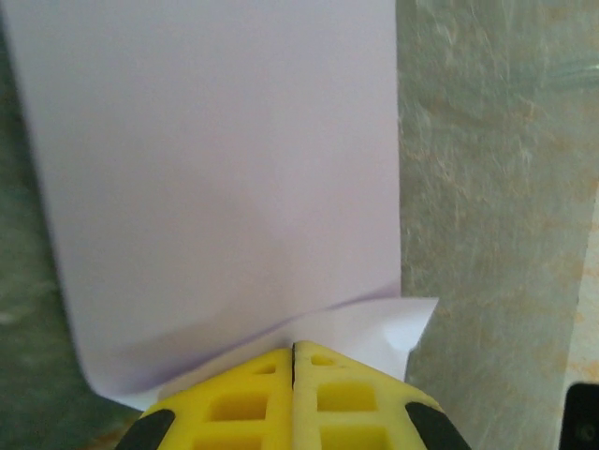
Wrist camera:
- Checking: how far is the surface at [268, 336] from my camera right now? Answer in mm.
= 90
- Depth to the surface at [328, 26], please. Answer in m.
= 0.094
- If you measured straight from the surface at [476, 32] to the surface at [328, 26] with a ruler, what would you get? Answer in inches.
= 4.0
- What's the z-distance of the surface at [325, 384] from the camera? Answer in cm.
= 7.0
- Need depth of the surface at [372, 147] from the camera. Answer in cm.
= 11.2
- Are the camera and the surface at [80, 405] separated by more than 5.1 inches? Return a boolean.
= false
